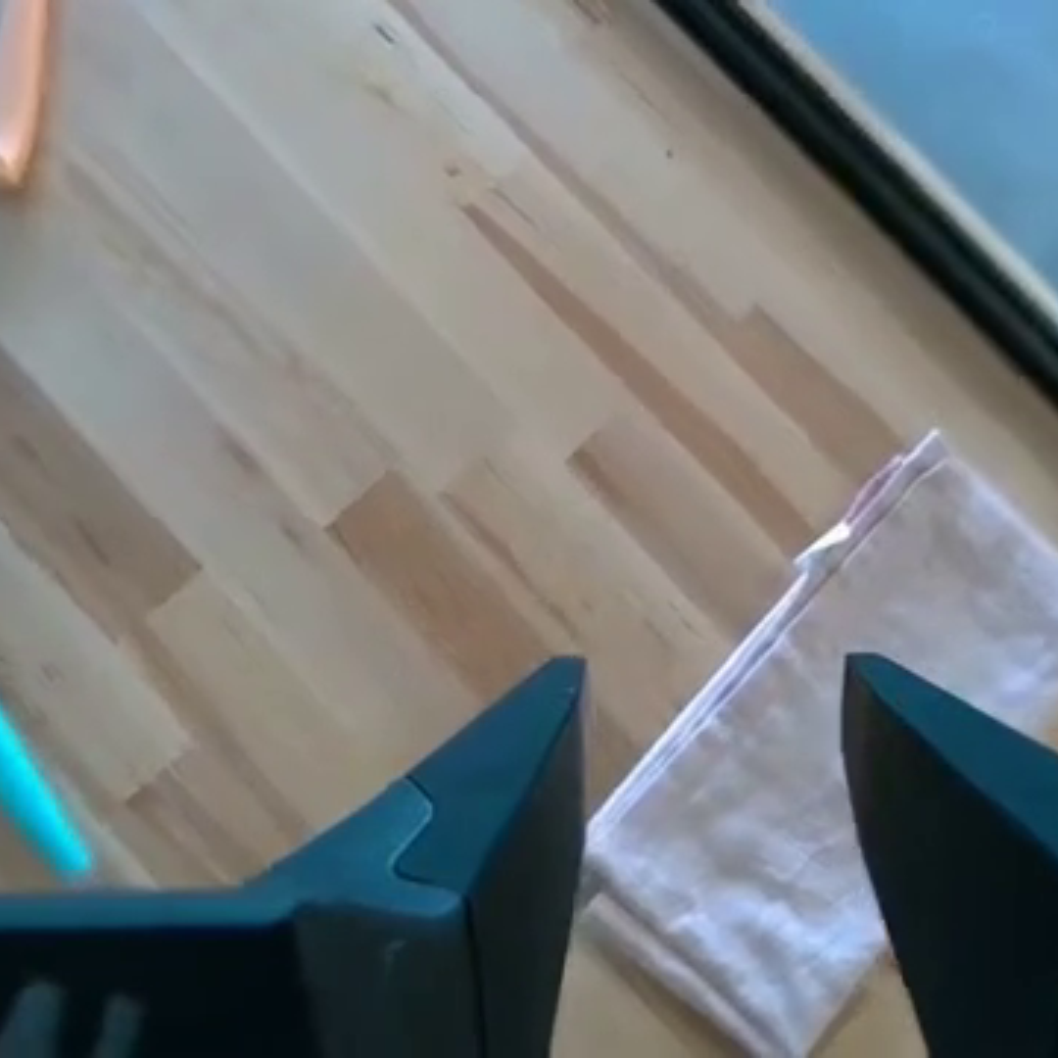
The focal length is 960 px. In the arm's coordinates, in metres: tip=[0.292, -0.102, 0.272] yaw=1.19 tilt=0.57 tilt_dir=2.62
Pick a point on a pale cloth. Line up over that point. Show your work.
Pale cloth: pixel (727, 894)
Where the gripper would land: (601, 723)
Error right in the image ≈ 0.050 m
Error up in the image ≈ -0.066 m
Image right, in the arm's axes = (cos(yaw), sin(yaw)) = (cos(1.19), sin(1.19)) = (0.372, 0.928)
Image up, in the arm's axes = (-sin(yaw), cos(yaw)) = (-0.928, 0.372)
Move = error right × image right + error up × image up = 0.050 × (0.372, 0.928) + (-0.066) × (-0.928, 0.372) = (0.080, 0.022) m
New position = tip + move = (0.292, -0.102) + (0.080, 0.022) = (0.372, -0.080) m
Length of the move = √(0.080² + 0.022²) = 0.083 m
Lined up already (within 0.02 m)? 0.083 ≥ 0.02, so no
